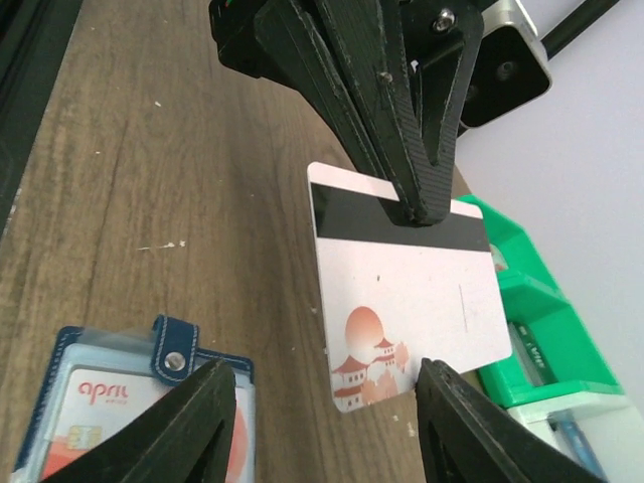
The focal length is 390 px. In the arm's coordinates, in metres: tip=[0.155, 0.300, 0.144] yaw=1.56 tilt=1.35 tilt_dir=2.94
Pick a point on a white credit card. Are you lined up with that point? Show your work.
White credit card: pixel (410, 294)
Spot straight below the gripper: (326, 383)
Offset right in the picture ~ 0.009 m
Offset up in the picture ~ 0.018 m
Picture right, in the arm's axes = (cos(yaw), sin(yaw)) = (cos(1.56), sin(1.56)) = (0.011, 1.000)
Picture up, in the arm's axes = (-sin(yaw), cos(yaw)) = (-1.000, 0.011)
Move = offset right * picture right + offset up * picture up = 0.009 * (0.011, 1.000) + 0.018 * (-1.000, 0.011) = (-0.018, 0.009) m
Target = tip + move = (0.155, 0.300) + (-0.018, 0.009) = (0.137, 0.309) m
Length of the move = sqrt((-0.018)**2 + 0.009**2) = 0.02012 m
Lined up (within 0.02 m)? 0.02012 >= 0.02, so no
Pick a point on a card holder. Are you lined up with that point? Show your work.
Card holder: pixel (104, 376)
Spot straight below the gripper: (326, 383)
Offset right in the picture ~ -0.031 m
Offset up in the picture ~ 0.041 m
Picture right, in the arm's axes = (cos(yaw), sin(yaw)) = (cos(1.56), sin(1.56)) = (0.011, 1.000)
Picture up, in the arm's axes = (-sin(yaw), cos(yaw)) = (-1.000, 0.011)
Move = offset right * picture right + offset up * picture up = -0.031 * (0.011, 1.000) + 0.041 * (-1.000, 0.011) = (-0.041, -0.031) m
Target = tip + move = (0.155, 0.300) + (-0.041, -0.031) = (0.114, 0.269) m
Length of the move = sqrt((-0.041)**2 + (-0.031)**2) = 0.051 m
Lined up (within 0.02 m)? 0.051 >= 0.02, so no
